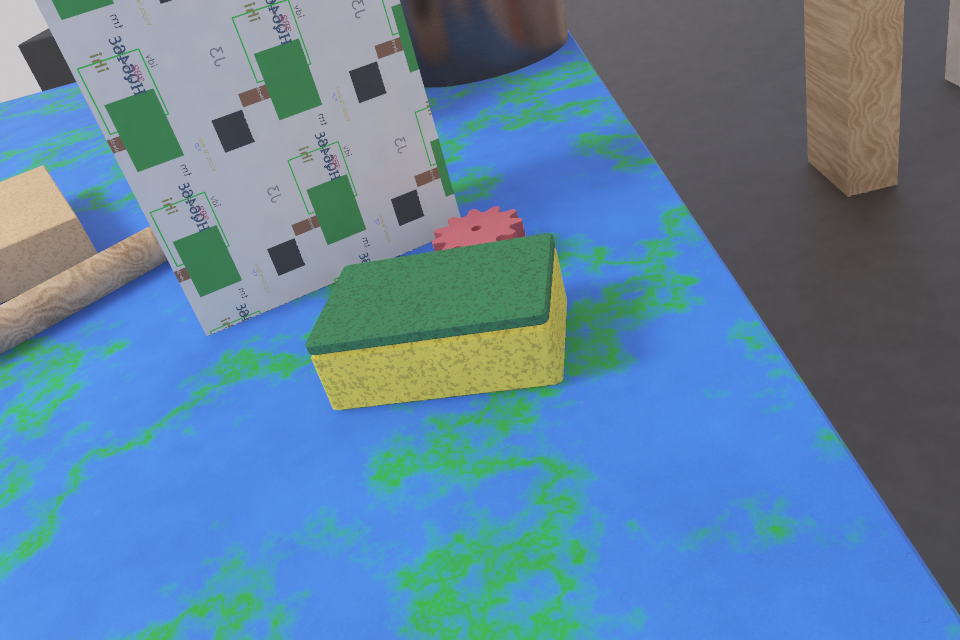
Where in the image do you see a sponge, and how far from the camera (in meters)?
(443, 325), 0.315 meters

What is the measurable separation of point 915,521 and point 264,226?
1.042 meters

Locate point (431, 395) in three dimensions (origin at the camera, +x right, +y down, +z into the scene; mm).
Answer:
(-20, 31, 335)

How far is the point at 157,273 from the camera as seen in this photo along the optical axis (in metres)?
0.524

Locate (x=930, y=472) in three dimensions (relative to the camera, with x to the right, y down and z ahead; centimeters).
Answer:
(65.4, 22.1, 117.2)

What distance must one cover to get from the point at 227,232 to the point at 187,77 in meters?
0.078

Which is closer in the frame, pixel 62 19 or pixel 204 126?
pixel 62 19

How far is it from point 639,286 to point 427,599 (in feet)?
0.598

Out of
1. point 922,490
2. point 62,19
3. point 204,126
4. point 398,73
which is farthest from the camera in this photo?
point 922,490

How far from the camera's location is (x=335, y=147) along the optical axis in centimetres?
41.9

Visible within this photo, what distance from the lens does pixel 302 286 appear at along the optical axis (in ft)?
1.454

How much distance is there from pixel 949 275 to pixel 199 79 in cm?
155.2

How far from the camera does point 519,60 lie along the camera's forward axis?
708 millimetres

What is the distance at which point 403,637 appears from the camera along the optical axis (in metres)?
0.243

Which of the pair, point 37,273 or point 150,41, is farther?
point 37,273

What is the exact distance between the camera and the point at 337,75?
0.404 metres

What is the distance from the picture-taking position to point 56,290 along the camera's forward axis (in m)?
0.483

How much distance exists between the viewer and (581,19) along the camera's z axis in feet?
12.532
